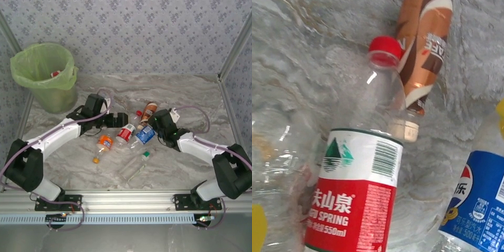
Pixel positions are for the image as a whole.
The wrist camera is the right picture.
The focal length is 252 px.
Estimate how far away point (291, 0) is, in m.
0.24
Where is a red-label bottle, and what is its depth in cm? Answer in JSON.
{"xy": [352, 194], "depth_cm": 18.3}
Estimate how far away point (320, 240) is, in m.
0.18
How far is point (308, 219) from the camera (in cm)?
19.6
